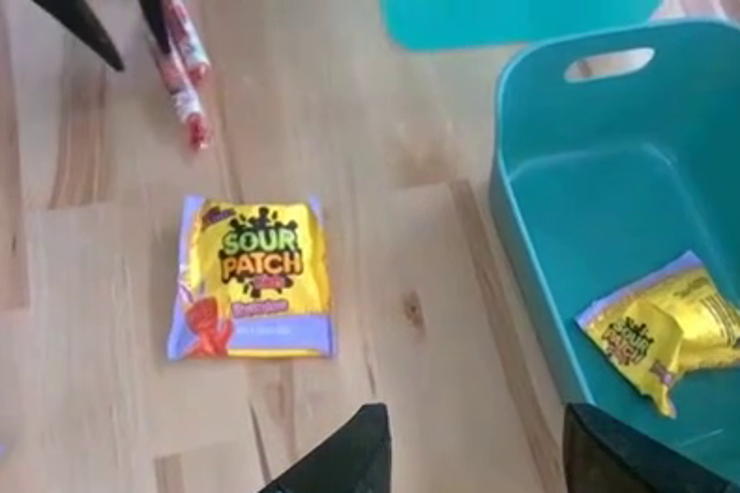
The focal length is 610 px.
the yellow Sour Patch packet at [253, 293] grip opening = 0.067 m
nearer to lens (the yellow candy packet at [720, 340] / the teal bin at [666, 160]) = The yellow candy packet
